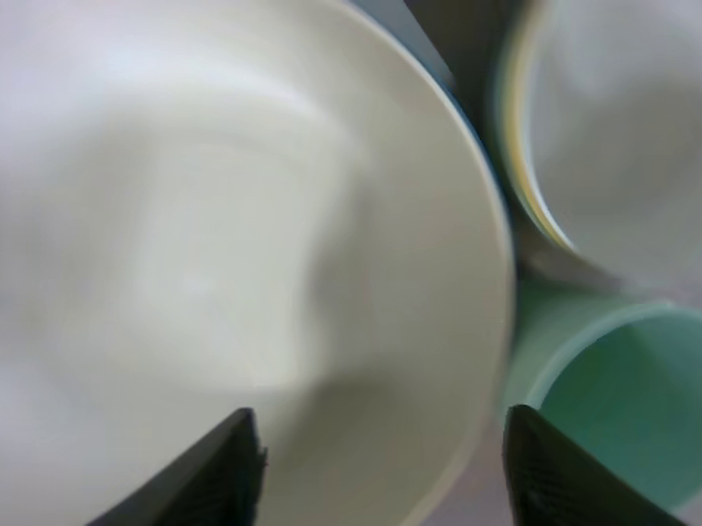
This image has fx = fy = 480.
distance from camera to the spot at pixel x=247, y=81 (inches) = 6
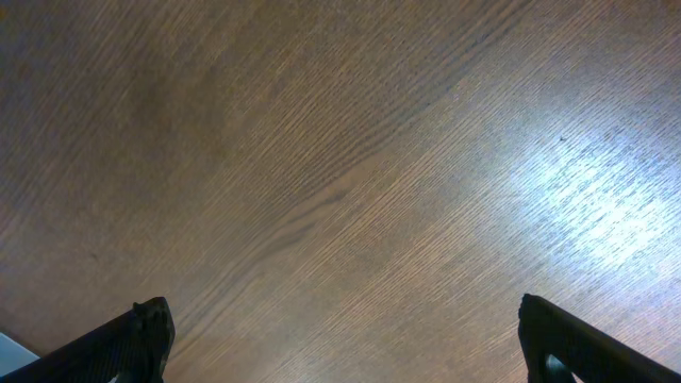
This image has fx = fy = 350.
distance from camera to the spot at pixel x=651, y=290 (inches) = 11
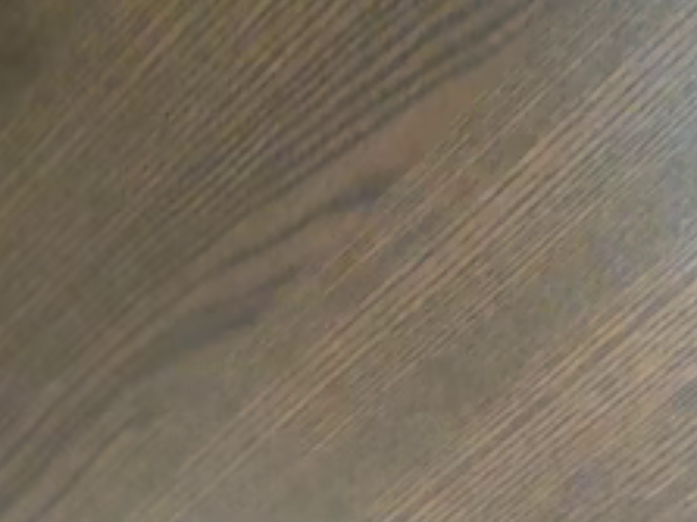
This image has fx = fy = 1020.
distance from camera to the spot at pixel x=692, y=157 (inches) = 10
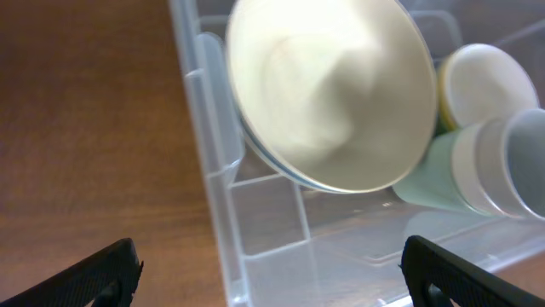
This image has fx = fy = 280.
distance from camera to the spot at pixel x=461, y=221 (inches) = 9
